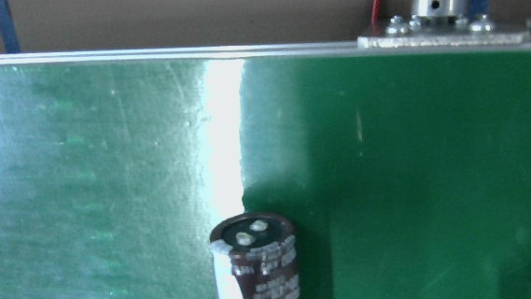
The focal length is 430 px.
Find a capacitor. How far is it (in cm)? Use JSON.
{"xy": [256, 268], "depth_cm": 14.2}
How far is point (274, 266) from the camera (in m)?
0.14
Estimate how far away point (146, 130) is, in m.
0.16
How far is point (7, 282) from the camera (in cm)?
21.3
